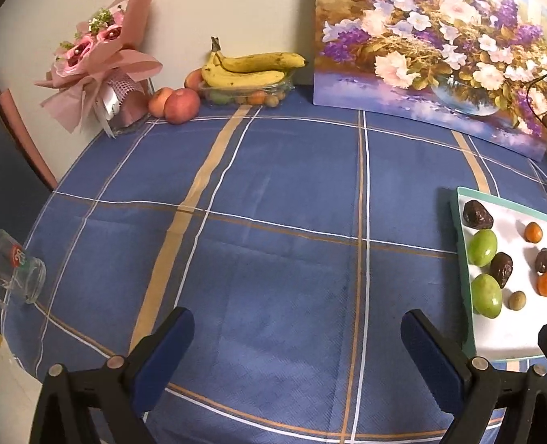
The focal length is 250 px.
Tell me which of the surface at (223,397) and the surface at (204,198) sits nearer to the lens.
surface at (223,397)
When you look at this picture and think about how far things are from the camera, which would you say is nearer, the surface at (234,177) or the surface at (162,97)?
surface at (234,177)
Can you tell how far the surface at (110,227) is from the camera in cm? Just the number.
31.9
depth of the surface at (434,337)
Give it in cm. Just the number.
7.1
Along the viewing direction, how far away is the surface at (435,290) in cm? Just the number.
22.4
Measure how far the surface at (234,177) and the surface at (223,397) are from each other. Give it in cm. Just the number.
27.3
